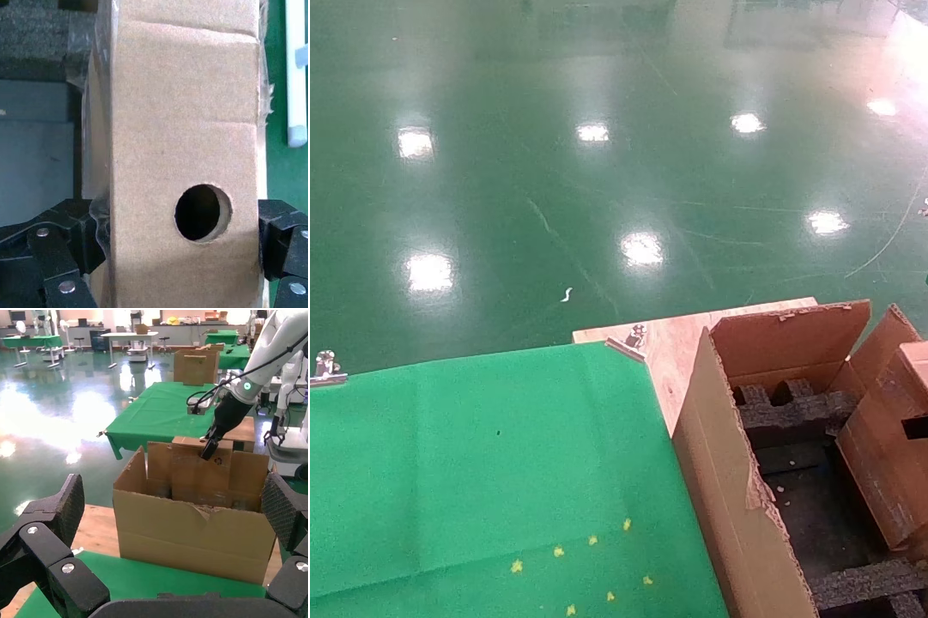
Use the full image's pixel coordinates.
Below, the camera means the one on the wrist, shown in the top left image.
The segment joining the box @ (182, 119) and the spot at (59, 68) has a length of 24 cm.
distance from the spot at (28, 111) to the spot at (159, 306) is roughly 30 cm
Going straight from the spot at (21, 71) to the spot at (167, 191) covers 27 cm.
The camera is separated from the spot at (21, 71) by 33 cm.
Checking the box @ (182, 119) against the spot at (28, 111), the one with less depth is the box @ (182, 119).
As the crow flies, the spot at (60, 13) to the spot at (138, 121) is 22 cm.
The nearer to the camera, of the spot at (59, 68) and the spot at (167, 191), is the spot at (167, 191).
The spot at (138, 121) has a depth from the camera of 12 cm.
